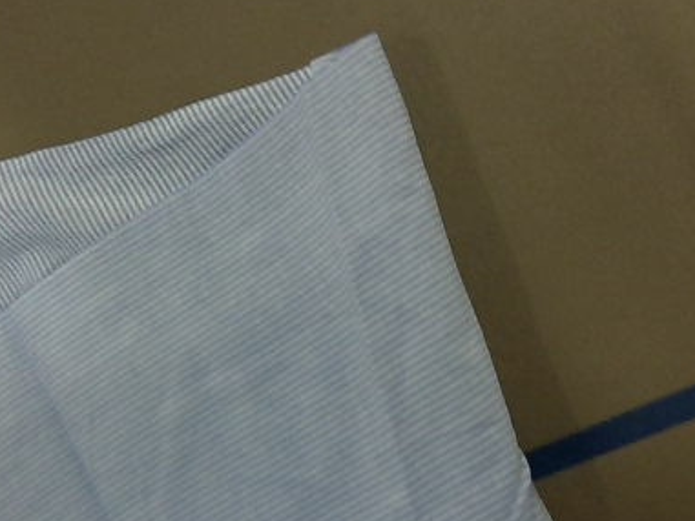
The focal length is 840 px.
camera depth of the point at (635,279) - 275 mm.
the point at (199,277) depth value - 302 mm.
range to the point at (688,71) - 270 mm.
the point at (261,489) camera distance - 299 mm.
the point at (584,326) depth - 279 mm.
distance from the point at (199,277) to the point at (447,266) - 89 mm.
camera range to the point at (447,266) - 276 mm.
